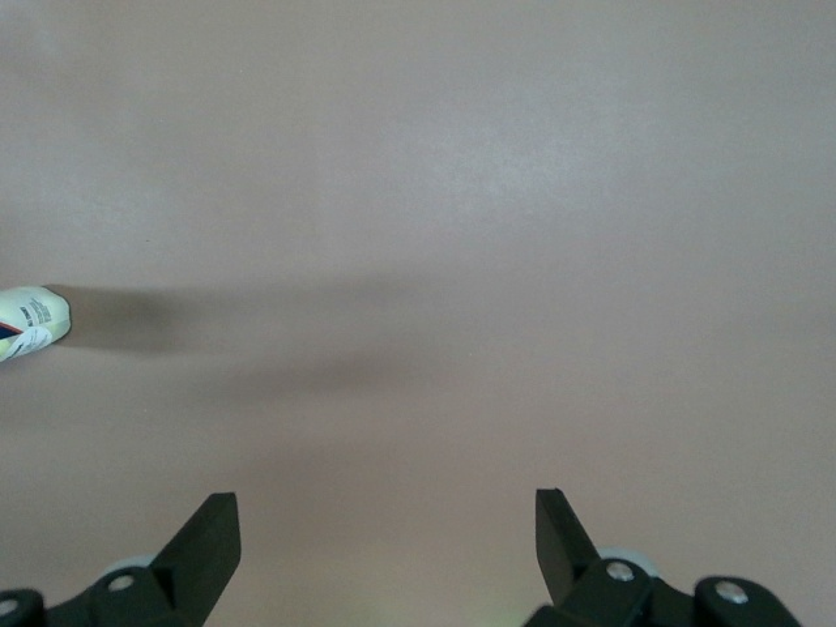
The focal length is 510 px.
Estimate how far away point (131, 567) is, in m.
0.11
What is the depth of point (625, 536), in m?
0.66
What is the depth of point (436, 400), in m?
0.62
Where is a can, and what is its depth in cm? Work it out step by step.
Position in the image: (29, 321)
Endpoints: (35, 286), (35, 349)
Size in the image = 349 - 286 = 63 px
Actual size ≈ 7.3 cm
Distance = focal length * actual size / size in the image = 510 * 7.3 / 63 = 59.1 cm
